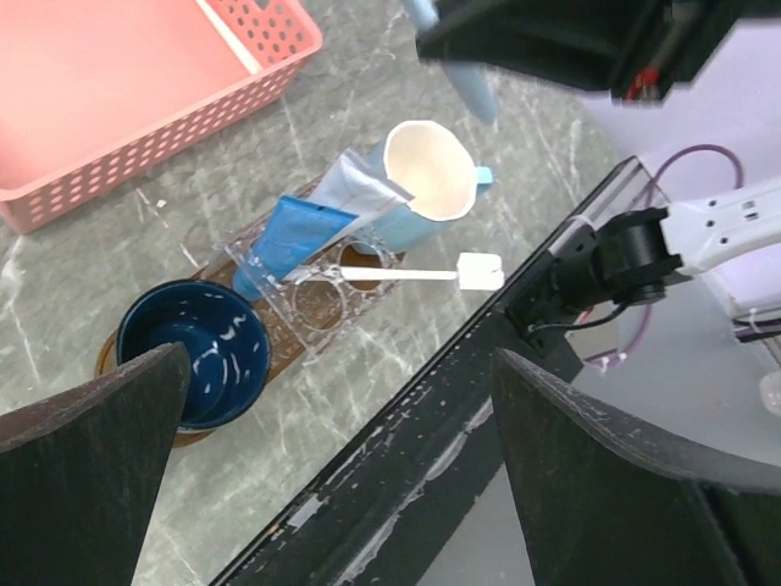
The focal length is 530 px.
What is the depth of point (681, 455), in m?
0.075
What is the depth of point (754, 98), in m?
0.629
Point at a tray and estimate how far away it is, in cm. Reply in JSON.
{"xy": [53, 94], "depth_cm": 41.7}
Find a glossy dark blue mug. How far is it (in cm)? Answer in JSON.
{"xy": [189, 311], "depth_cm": 35.1}
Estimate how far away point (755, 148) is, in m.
0.662
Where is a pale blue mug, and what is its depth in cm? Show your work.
Pixel: (422, 159)
Edge pixels: (376, 149), (453, 224)
Size in pixels = √((453 - 376)² + (224 - 149)²) = 107 px
Physical size ≈ 7.7 cm
Depth = focal length · physical size / size in pixels = 530 · 7.7 / 107 = 38.1 cm
